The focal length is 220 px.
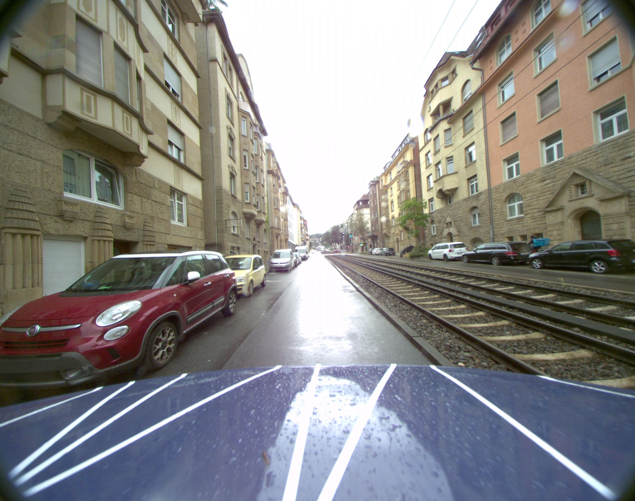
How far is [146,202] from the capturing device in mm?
8991

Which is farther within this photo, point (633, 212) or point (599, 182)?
point (599, 182)

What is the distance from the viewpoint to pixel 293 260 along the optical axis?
19228 mm

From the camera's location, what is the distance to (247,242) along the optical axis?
21.7 m

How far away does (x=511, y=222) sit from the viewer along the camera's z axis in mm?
18528

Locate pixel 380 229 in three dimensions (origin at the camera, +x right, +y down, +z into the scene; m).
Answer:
(15.91, -5.92, 57.30)

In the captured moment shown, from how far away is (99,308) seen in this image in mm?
2859

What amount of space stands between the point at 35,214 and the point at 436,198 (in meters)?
34.0

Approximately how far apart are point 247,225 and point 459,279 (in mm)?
18690

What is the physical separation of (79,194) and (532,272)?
1945 centimetres

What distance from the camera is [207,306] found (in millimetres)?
4383

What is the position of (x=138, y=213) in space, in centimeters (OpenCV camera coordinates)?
(-695, -153, 861)

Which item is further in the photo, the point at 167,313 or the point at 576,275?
the point at 576,275

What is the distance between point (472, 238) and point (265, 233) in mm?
24277

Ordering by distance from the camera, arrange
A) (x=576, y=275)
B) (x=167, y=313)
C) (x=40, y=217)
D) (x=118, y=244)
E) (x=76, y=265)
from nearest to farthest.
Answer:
(x=167, y=313), (x=40, y=217), (x=76, y=265), (x=118, y=244), (x=576, y=275)

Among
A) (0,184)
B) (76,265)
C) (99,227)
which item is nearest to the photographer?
(0,184)

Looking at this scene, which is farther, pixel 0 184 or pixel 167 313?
pixel 0 184

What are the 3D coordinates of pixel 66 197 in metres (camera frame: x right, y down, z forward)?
(-7.52, -1.67, 6.65)

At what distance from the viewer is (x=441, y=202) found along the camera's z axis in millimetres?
28768

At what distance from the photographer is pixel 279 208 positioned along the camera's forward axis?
3741 centimetres

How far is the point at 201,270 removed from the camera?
451 cm

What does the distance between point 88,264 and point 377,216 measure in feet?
189

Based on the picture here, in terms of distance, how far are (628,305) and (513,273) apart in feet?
22.5
